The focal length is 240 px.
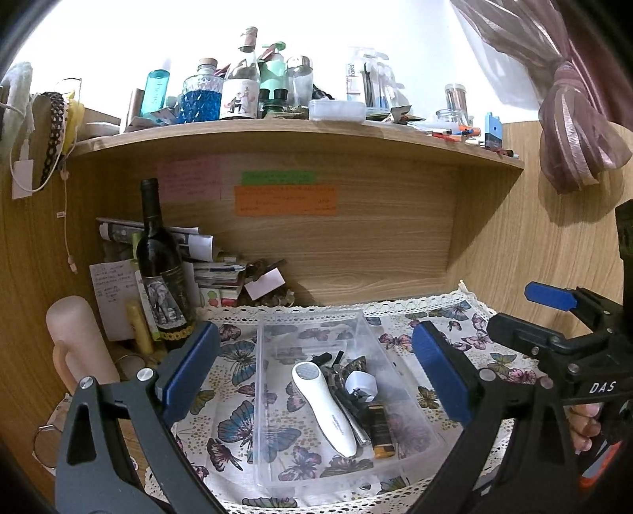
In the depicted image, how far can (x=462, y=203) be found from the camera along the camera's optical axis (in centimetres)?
51.3

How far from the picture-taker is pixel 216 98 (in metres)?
0.254

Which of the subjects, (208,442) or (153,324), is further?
(153,324)

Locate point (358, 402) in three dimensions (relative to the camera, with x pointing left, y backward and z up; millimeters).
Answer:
(-52, -257, -181)

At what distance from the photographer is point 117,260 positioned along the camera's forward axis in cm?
32.6

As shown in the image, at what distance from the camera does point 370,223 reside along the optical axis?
0.525 metres

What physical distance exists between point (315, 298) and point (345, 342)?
17.7cm

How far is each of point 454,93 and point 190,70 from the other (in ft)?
1.954

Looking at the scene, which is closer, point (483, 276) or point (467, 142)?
point (467, 142)

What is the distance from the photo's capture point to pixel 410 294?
1.956 ft

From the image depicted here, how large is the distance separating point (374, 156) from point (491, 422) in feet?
1.673

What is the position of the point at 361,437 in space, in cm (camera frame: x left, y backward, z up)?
(-5.0, -21.1, -20.2)

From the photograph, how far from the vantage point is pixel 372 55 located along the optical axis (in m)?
0.367

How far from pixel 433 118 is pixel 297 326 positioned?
45.7 centimetres

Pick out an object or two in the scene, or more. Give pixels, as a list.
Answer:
- clear rectangular plastic bin [273,411]

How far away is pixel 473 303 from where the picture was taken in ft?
1.541

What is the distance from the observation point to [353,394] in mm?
267

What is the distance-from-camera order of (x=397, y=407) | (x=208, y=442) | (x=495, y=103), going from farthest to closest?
1. (x=495, y=103)
2. (x=397, y=407)
3. (x=208, y=442)
